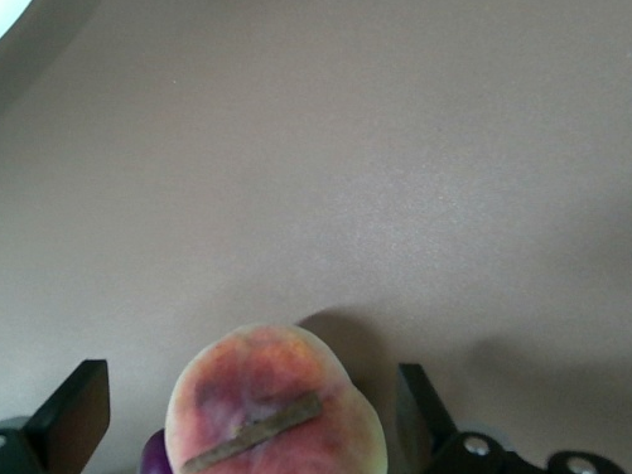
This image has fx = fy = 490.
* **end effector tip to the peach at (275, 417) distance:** 1.8 centimeters
